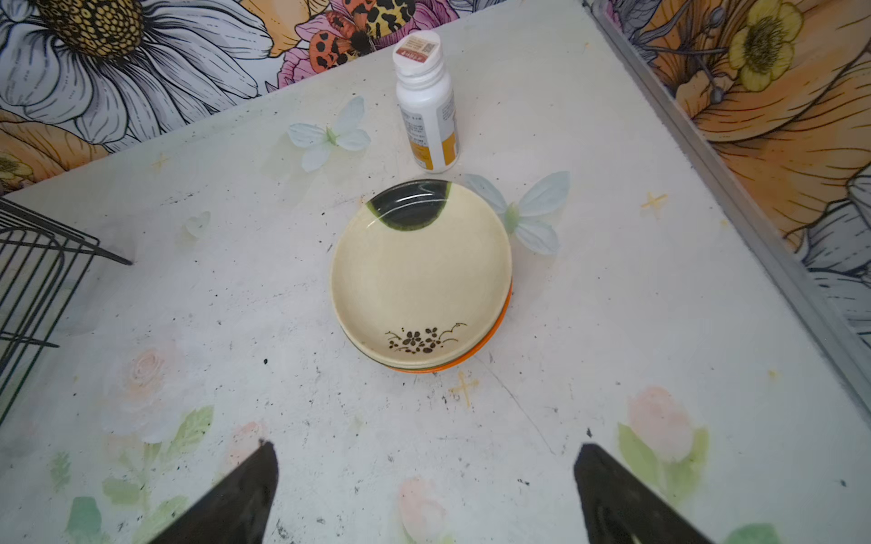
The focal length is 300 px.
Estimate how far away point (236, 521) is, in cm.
7.2
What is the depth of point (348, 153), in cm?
35.9
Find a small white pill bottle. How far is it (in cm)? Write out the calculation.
Pixel: (427, 108)
Edges: (399, 106), (453, 97)
Apparent size = √((453 − 399)² + (106 − 97)²) = 55 px
Physical size ≈ 4.6 cm
Distance from the camera = focal length × physical size ÷ apparent size = 300 × 4.6 ÷ 55 = 25.1 cm
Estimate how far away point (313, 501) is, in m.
0.245
